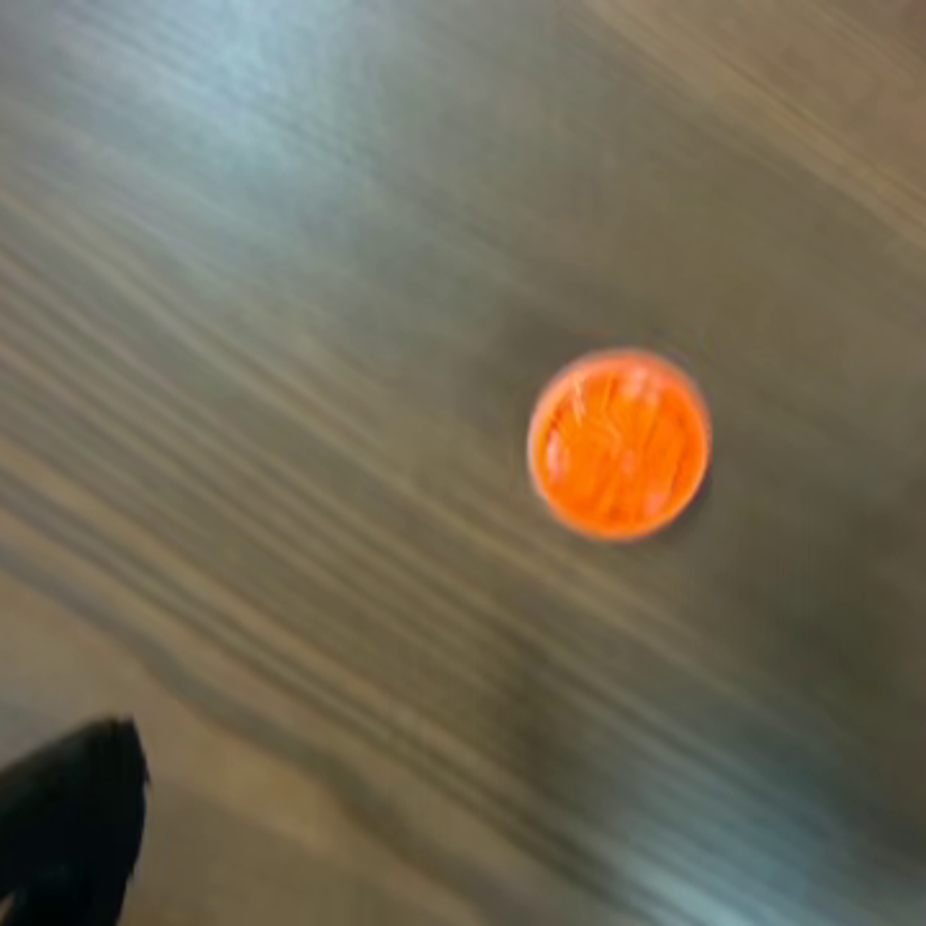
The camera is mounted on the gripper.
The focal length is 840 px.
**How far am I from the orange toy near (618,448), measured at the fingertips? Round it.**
6 inches

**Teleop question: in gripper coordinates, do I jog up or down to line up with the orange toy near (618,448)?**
down

